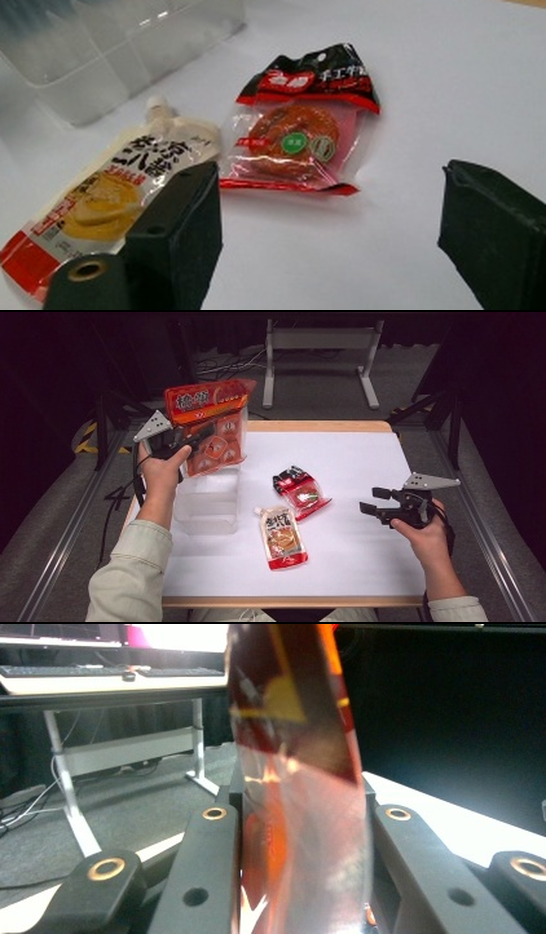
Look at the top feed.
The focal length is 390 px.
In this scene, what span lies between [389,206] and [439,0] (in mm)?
258

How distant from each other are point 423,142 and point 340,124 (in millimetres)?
57

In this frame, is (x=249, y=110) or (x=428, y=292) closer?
(x=428, y=292)

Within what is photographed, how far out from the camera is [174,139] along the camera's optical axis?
298 mm

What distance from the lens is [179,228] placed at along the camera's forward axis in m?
0.072

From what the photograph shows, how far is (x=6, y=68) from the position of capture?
0.489m

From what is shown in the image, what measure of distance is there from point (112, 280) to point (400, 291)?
0.534 feet

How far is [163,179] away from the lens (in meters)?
0.269

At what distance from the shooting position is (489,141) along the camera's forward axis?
0.243m

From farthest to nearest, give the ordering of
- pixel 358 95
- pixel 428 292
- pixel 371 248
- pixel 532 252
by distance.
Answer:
pixel 358 95 → pixel 371 248 → pixel 428 292 → pixel 532 252

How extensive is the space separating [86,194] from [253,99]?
0.137 meters

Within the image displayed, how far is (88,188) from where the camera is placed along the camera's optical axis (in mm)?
282

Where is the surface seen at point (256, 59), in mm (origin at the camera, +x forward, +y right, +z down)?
(377, -15, -91)

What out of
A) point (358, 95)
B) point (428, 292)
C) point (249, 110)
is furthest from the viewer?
point (249, 110)

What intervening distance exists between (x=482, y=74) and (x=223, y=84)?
21.9cm

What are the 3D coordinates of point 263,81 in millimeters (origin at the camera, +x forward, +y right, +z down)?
(323, -7, -60)

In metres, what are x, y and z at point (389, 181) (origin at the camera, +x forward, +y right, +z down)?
(0.240, 0.073, 0.017)

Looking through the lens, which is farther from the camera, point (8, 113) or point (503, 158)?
point (8, 113)

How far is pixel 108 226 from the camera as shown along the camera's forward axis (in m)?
0.249

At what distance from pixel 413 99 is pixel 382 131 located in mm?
41

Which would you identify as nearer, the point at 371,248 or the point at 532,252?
the point at 532,252

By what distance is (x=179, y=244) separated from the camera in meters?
0.071

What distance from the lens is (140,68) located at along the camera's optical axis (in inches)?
14.58
